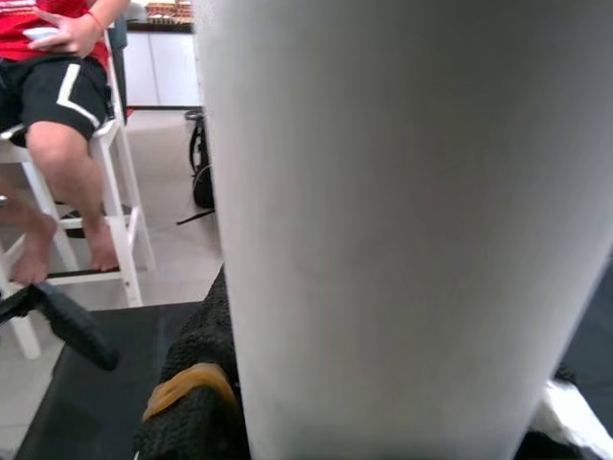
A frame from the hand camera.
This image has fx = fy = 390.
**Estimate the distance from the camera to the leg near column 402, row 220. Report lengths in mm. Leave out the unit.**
43

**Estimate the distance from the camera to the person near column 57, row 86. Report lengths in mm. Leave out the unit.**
915

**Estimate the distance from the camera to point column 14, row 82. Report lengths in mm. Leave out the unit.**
921

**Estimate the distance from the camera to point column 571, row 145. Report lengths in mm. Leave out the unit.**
39

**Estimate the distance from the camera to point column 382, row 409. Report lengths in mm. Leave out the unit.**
56

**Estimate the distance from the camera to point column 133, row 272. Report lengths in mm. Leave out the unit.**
1179

